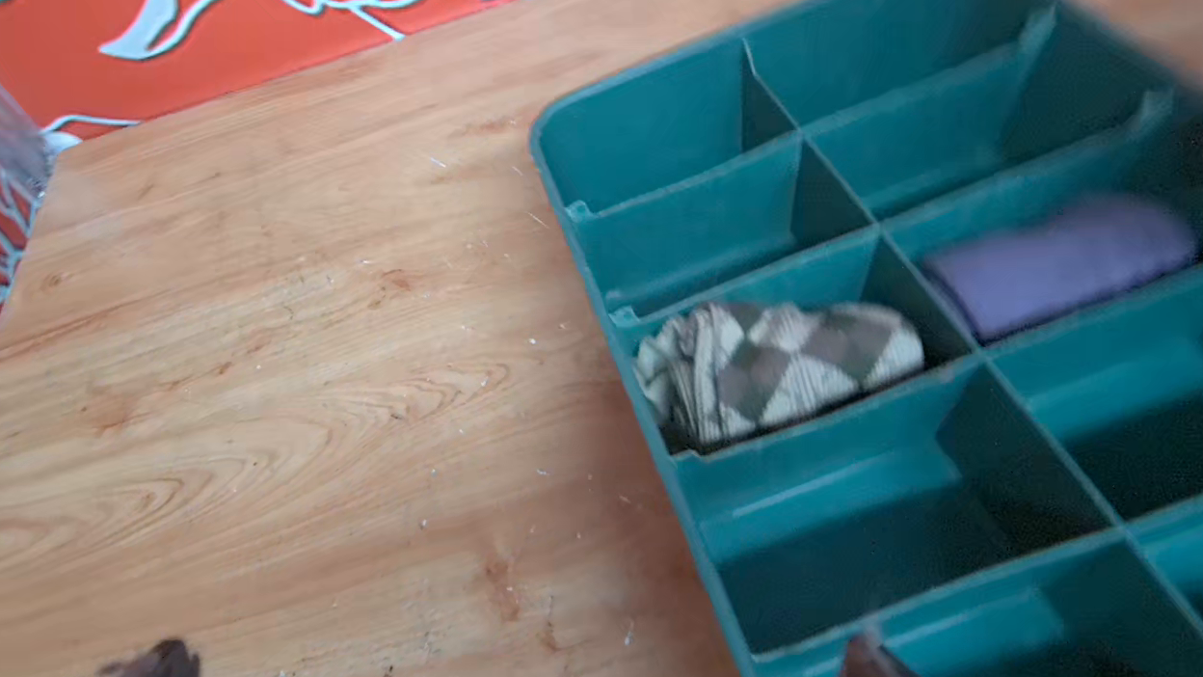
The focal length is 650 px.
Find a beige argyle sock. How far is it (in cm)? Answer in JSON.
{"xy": [768, 365], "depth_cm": 24.8}
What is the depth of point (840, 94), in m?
0.352
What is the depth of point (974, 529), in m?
0.254
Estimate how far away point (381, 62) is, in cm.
53.5
